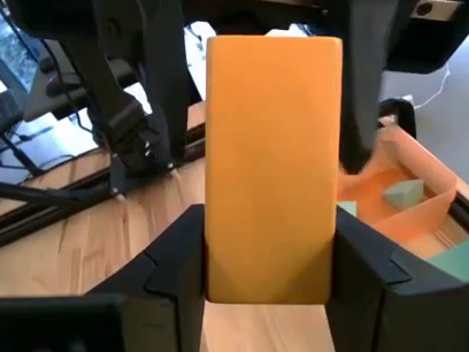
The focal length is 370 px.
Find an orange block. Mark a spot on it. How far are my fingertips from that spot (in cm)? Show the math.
Where the fingertips would meet: at (258, 218), depth ≈ 10.9 cm
Orange block: at (273, 124), depth ≈ 8.3 cm
Forward = object depth - fingertip depth = 8.3 - 10.9 = -2.6 cm
Right of the fingertips ≈ 0.1 cm
Down from the fingertips ≈ -2.5 cm
Straight-line distance = sqrt(forward^2 + right^2 + down^2) = sqrt((-2.6)^2 + 0.1^2 + (-2.5)^2) = 3.6 cm
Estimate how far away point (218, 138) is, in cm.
8.4
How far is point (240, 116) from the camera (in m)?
0.08
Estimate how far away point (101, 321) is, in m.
0.04
